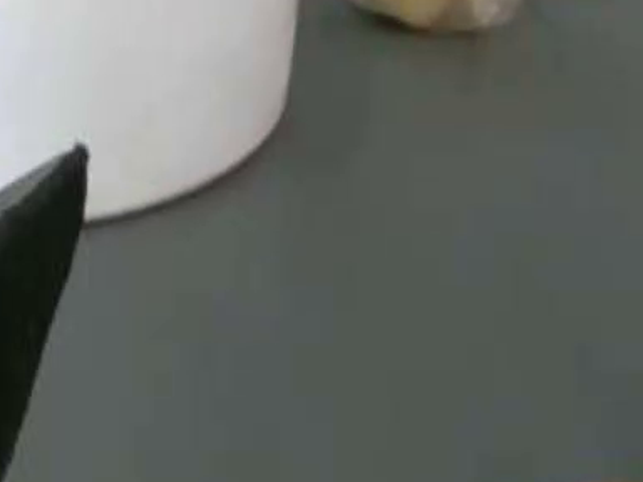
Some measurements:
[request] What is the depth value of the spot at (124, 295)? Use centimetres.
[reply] Approximately 27.9 centimetres.
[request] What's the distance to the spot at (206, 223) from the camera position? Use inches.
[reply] It's 12.3 inches away.
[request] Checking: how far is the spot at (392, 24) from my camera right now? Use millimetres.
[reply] Close to 466 millimetres.
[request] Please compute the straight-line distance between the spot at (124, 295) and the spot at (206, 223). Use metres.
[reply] Straight line: 0.045 metres.
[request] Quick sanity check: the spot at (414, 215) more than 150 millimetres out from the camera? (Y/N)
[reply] Y
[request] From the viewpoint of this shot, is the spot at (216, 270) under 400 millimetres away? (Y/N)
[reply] Y
